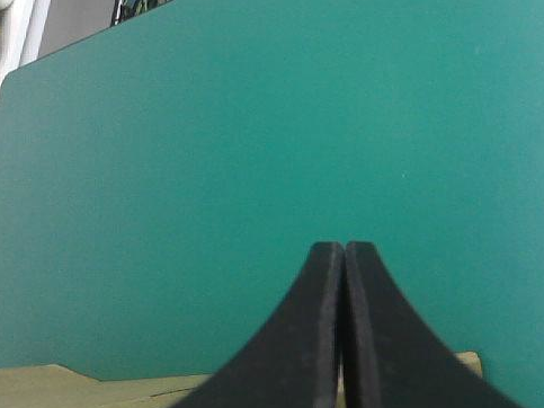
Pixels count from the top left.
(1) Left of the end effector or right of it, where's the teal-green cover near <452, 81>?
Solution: right
